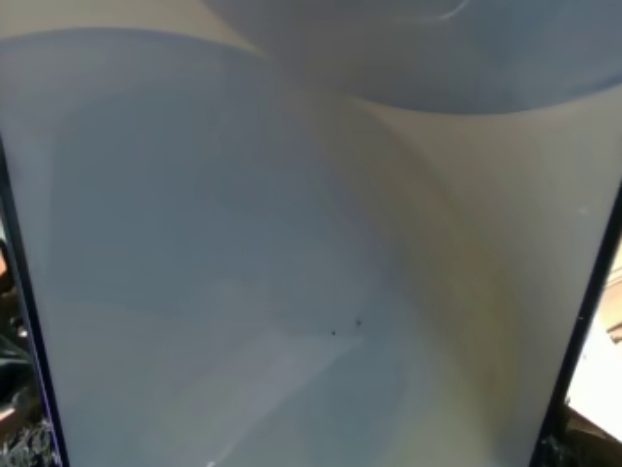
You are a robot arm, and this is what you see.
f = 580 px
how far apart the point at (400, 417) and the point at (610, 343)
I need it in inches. The distance is about 42.1 inches.
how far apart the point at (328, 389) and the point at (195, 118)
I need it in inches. The distance is about 1.6 inches.
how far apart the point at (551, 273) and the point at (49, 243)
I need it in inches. The distance is about 2.4 inches.
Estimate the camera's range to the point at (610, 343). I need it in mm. Maybe 1010 millimeters.
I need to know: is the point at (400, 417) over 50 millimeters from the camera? yes
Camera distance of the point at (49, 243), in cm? It's 7.1 centimeters away.
